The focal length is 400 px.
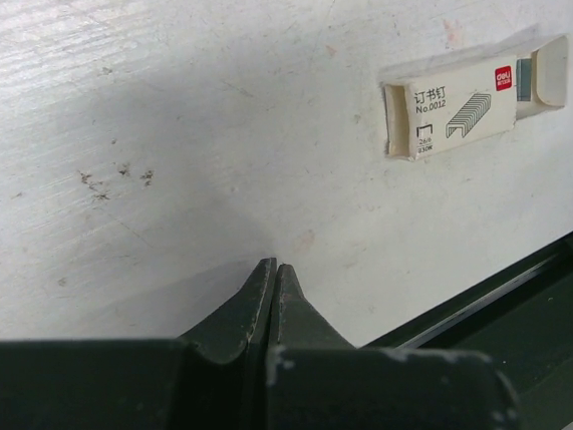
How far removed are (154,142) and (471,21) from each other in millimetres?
135

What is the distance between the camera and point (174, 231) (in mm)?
142

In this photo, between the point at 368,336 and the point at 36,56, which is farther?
the point at 368,336

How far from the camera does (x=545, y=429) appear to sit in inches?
10.78

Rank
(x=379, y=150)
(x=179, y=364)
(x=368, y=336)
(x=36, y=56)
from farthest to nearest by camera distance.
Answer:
1. (x=368, y=336)
2. (x=379, y=150)
3. (x=36, y=56)
4. (x=179, y=364)

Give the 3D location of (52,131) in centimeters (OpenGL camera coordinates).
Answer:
(-7.1, 2.5, -12.0)

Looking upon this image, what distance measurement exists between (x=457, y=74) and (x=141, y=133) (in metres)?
0.11

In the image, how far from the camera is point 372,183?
16.6cm

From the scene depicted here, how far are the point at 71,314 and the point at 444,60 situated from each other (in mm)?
173

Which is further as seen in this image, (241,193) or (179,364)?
(241,193)

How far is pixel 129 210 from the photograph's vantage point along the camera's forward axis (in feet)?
0.44

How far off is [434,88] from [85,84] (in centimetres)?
11.7

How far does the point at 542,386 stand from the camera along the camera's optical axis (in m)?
0.26

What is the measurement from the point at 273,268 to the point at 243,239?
0.02m

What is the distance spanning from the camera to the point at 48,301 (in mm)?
134

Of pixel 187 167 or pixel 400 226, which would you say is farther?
pixel 400 226

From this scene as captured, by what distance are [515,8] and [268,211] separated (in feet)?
0.45

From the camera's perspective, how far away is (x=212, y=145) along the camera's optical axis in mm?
139

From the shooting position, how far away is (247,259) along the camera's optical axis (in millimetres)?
155

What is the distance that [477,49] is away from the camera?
6.54 inches

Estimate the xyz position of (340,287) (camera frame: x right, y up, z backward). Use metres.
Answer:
(0.024, -0.032, -0.176)

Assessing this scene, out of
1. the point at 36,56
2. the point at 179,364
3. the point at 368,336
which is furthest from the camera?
the point at 368,336

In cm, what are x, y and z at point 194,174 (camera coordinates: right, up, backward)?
(-3.2, 1.4, -13.9)
